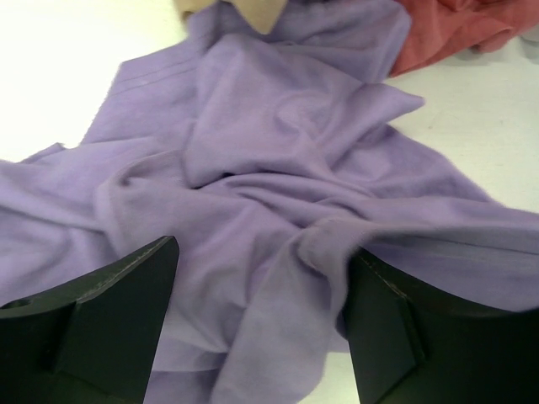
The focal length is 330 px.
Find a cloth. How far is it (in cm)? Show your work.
Pixel: (246, 145)
Endpoints: (182, 43), (317, 381)
Size in pixels = √((317 - 182)² + (381 - 43)²) = 364 px
Physical size ≈ 21.8 cm
Distance from the camera = focal length × physical size / size in pixels = 330 × 21.8 / 364 = 19.8 cm
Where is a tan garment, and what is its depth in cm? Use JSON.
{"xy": [261, 13], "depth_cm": 16.5}
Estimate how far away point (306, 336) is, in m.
0.150
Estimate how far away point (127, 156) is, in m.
0.179
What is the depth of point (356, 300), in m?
0.115
